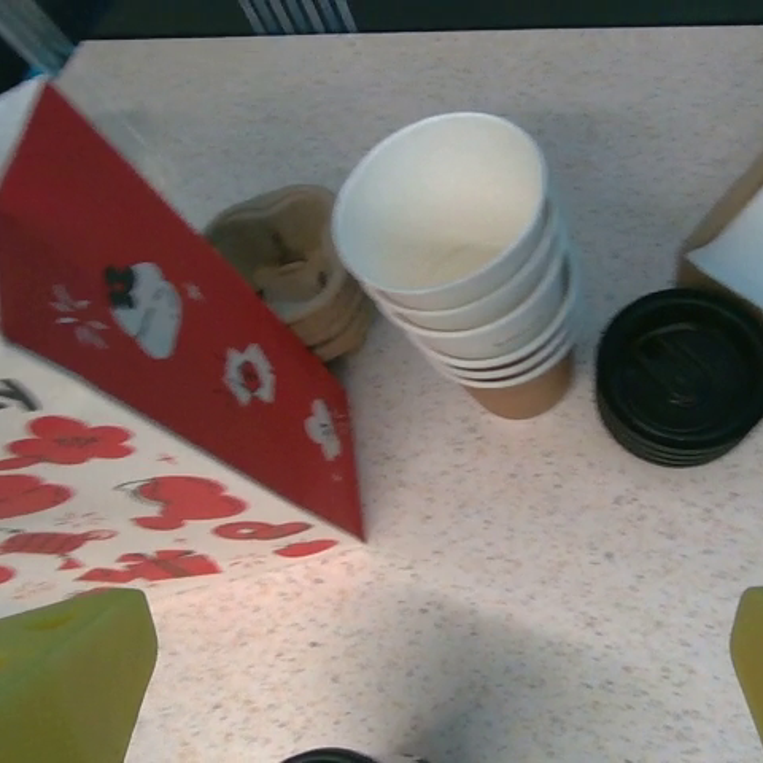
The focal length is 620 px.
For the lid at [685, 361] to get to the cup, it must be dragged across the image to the left.
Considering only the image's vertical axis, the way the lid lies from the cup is down.
